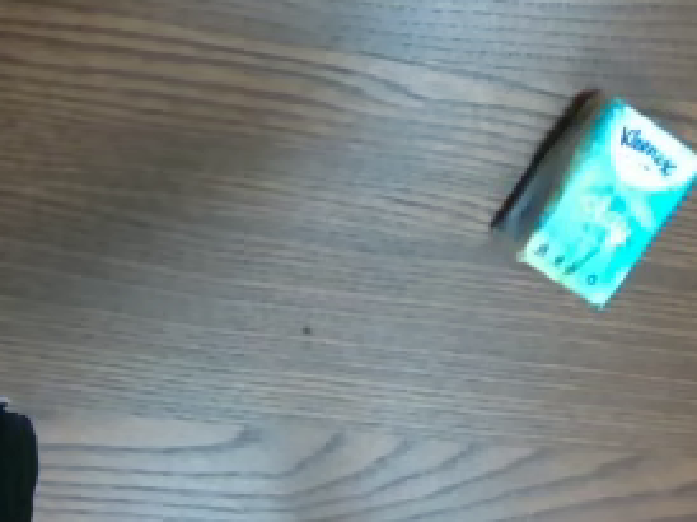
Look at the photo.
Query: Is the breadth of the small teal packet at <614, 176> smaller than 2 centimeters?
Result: no
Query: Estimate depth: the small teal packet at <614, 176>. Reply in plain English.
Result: The z-distance from the camera to the small teal packet at <614, 176> is 32.4 centimeters.
